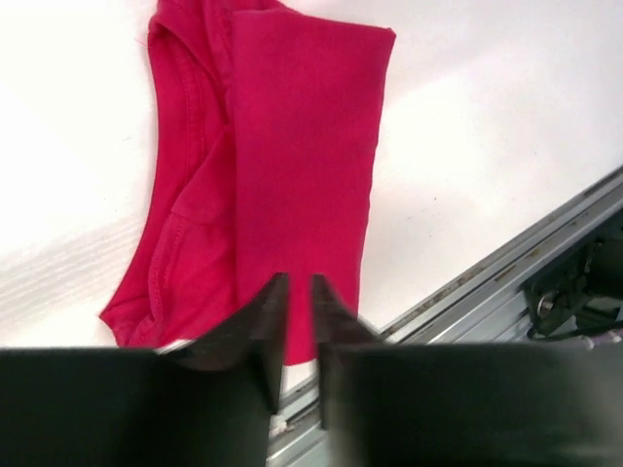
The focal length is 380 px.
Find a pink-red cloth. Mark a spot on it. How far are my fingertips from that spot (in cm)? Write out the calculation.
Where the fingertips would meet: pixel (299, 280), depth ≈ 14.9 cm
Pink-red cloth: pixel (269, 89), depth ≈ 22.1 cm
Forward = object depth - fingertip depth = 22.1 - 14.9 = 7.2 cm
Right of the fingertips ≈ -2.0 cm
Down from the fingertips ≈ -10.3 cm
Straight-line distance = √(forward² + right² + down²) = √(7.2² + (-2.0)² + (-10.3)²) = 12.7 cm
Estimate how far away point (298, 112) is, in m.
0.231
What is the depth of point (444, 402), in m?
0.031
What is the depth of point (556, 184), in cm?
38.2
